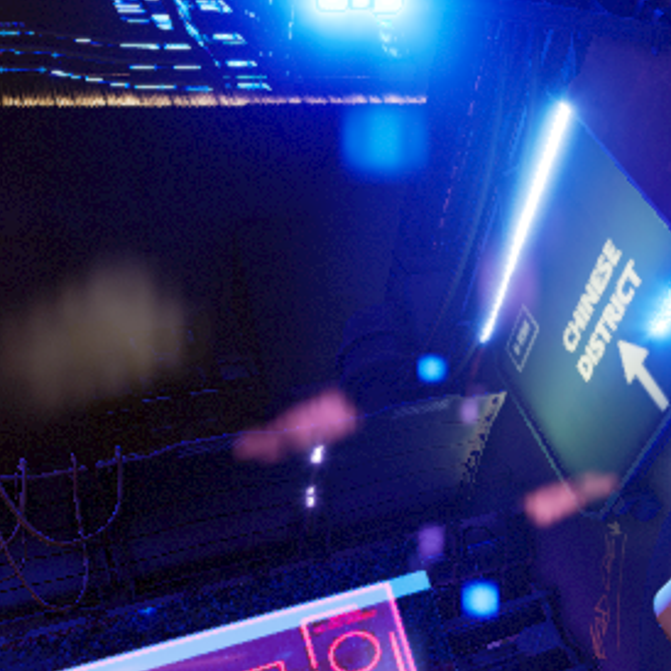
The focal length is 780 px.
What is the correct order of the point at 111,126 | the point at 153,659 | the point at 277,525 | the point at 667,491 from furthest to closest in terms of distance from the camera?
the point at 111,126, the point at 277,525, the point at 153,659, the point at 667,491

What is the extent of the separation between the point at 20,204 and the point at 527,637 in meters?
67.2

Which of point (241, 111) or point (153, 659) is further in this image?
point (241, 111)

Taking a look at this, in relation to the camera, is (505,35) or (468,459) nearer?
(505,35)

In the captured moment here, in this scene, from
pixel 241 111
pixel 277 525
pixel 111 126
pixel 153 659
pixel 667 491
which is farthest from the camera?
pixel 241 111

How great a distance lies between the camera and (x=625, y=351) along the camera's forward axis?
1495 centimetres

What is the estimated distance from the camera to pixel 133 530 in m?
16.0

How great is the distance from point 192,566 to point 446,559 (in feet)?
21.2

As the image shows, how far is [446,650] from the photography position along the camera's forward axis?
17.4 m

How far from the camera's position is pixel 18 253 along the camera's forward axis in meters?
76.1

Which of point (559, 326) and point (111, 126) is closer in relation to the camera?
point (559, 326)

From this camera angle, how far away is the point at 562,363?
17093mm

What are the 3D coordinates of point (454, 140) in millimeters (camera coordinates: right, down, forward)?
(7878, -11896, 51667)

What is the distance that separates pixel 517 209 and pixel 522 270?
6.18 feet

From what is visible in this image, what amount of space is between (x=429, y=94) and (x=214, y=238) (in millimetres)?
37767

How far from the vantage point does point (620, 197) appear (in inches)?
579

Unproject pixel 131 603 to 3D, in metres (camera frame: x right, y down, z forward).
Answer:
(-4.30, 5.82, 16.89)

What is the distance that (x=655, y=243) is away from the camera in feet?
45.6

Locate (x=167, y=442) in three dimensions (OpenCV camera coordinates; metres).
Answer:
(-15.91, 10.99, 79.46)

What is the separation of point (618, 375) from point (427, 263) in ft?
50.1

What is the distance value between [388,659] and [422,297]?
14.1 metres

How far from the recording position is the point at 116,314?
85578 mm

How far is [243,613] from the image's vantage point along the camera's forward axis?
1696cm
